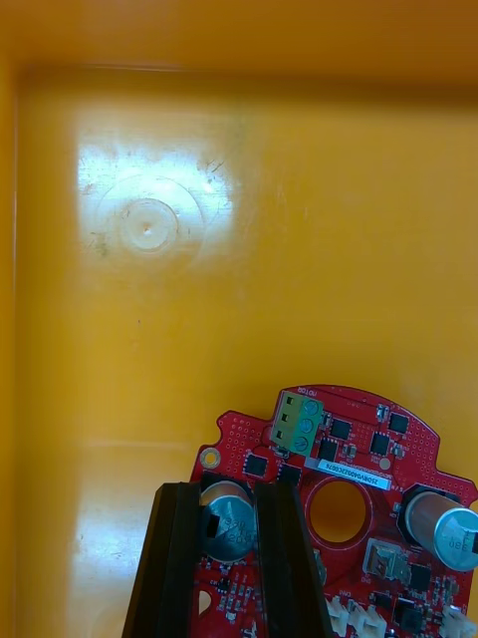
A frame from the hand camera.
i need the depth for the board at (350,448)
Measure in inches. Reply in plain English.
The board at (350,448) sits 4.6 inches from the camera.
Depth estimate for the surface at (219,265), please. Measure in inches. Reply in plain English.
Looking through the camera, the surface at (219,265) is about 5.5 inches away.
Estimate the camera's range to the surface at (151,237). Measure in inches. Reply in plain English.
The distance from the camera to the surface at (151,237) is 5.4 inches.
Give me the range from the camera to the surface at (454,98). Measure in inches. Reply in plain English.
The distance from the camera to the surface at (454,98) is 5.3 inches.
